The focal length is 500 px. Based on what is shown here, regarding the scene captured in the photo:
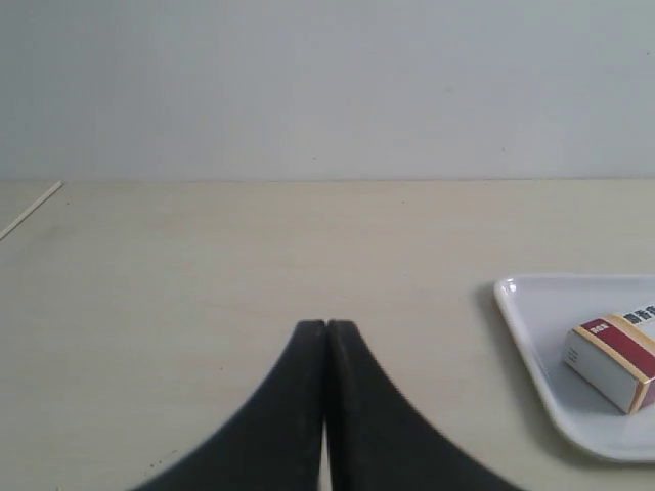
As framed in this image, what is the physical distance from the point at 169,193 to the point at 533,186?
1.574 feet

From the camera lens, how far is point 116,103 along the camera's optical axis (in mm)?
645

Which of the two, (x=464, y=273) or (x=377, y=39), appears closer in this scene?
(x=464, y=273)

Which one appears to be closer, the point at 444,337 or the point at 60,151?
the point at 444,337

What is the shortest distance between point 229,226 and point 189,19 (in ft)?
0.80

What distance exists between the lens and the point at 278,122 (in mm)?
653

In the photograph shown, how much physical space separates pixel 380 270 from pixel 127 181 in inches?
15.95

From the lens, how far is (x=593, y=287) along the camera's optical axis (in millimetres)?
466

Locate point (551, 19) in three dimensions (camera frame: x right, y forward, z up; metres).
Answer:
(0.255, 0.576, 0.230)

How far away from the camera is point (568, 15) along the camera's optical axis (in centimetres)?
57.3

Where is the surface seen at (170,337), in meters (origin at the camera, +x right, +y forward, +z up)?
(-0.128, 0.419, -0.095)

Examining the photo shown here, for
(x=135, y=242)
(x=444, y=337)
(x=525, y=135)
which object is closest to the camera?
(x=444, y=337)

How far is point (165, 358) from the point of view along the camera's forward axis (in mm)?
396

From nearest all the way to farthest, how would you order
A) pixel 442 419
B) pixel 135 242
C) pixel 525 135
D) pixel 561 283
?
pixel 442 419 → pixel 561 283 → pixel 135 242 → pixel 525 135

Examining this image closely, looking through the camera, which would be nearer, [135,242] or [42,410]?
[42,410]

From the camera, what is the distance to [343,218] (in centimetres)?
59.7

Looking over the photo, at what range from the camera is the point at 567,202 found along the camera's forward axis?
2.047 ft

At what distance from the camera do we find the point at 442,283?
0.48 m

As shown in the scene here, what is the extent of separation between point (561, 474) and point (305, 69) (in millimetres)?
487

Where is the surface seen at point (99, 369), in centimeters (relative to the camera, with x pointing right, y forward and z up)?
(-17.2, 38.8, -11.2)

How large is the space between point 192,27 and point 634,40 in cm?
51.0

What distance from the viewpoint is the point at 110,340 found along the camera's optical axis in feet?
1.37

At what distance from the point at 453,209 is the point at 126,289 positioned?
0.38 m
